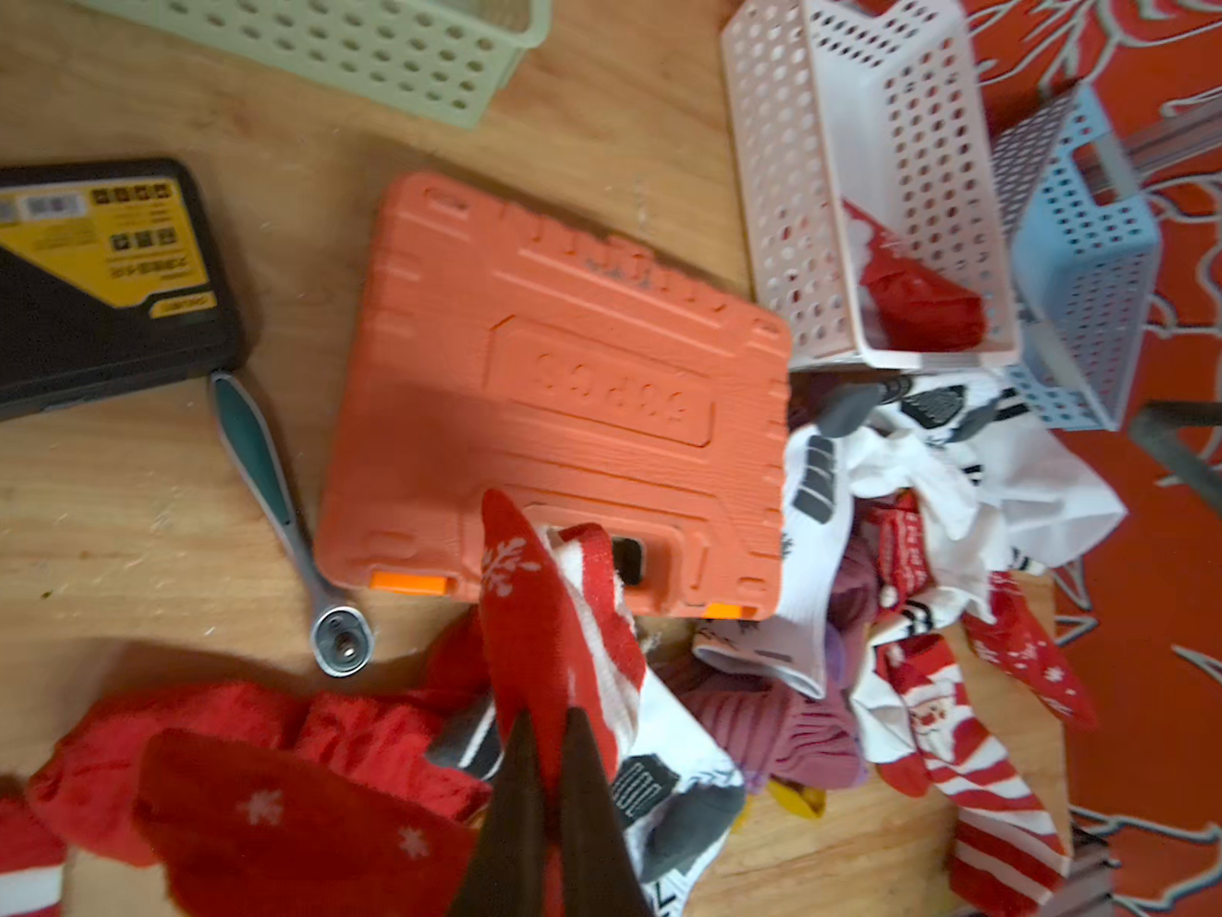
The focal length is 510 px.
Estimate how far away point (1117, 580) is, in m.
0.59
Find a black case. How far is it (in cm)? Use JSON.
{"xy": [7, 277], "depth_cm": 20.0}
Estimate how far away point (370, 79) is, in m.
0.28
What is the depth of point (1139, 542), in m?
0.58
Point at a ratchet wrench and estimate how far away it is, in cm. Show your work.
Position in the image: (283, 509)
Opposite edges: (230, 373), (355, 673)
Size in pixels = √((355 - 230)² + (673 - 373)²) = 325 px
Actual size ≈ 14.6 cm
Distance from the camera = focal length × actual size / size in pixels = 510 × 14.6 / 325 = 22.9 cm
